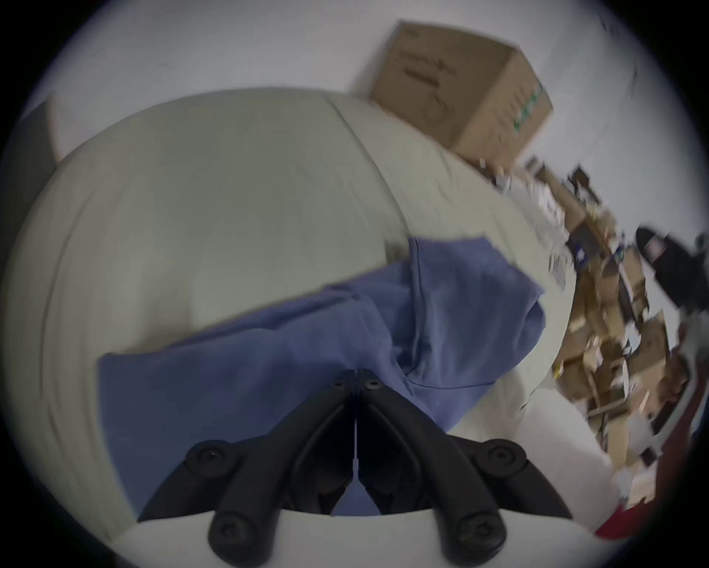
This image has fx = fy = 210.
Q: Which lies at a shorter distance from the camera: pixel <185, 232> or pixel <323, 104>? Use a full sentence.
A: Of pixel <185, 232> and pixel <323, 104>, the lower depth value goes to pixel <185, 232>.
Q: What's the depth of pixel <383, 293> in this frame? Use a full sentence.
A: The depth of pixel <383, 293> is 17.6 cm.
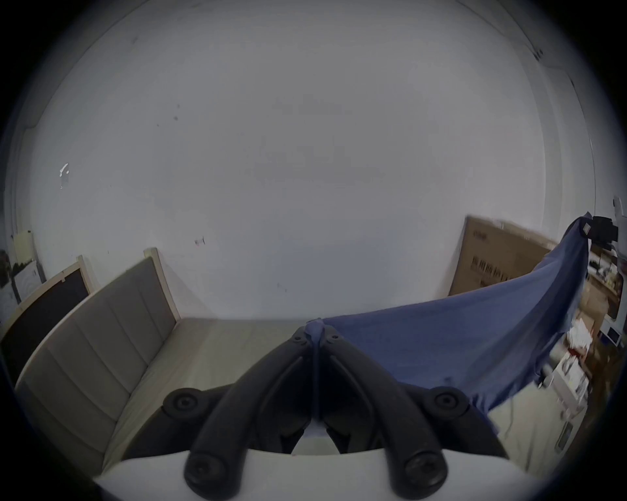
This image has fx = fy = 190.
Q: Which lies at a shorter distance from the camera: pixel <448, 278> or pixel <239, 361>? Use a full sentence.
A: Of pixel <448, 278> and pixel <239, 361>, the lower depth value goes to pixel <239, 361>.
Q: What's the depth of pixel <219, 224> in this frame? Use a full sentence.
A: The depth of pixel <219, 224> is 66.8 cm.
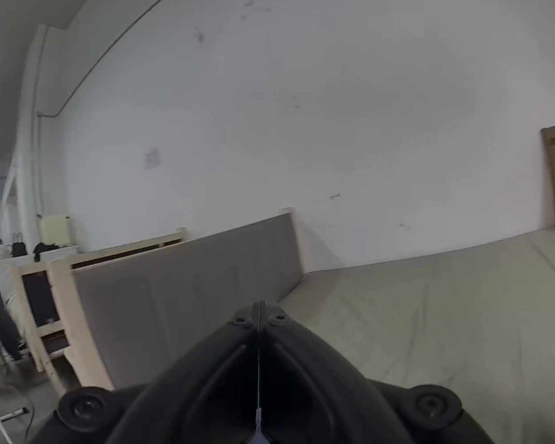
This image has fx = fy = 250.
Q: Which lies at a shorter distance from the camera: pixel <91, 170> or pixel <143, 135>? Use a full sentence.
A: Of pixel <91, 170> and pixel <143, 135>, the lower depth value goes to pixel <143, 135>.
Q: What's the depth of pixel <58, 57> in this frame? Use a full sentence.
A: The depth of pixel <58, 57> is 272.7 cm.
